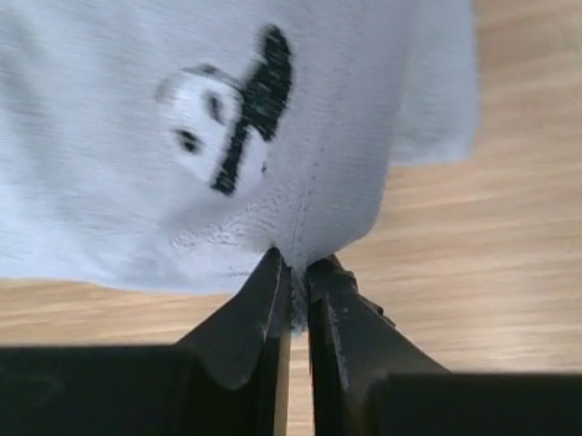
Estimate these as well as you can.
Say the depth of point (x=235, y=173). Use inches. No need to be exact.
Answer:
8 in
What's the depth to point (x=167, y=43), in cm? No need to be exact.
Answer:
17 cm
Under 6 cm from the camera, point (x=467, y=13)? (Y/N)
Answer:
N
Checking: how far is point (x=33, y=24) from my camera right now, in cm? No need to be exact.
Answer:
18 cm
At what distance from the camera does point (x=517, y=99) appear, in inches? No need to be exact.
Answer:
6 in
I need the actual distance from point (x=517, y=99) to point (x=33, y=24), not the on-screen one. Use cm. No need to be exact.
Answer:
15 cm
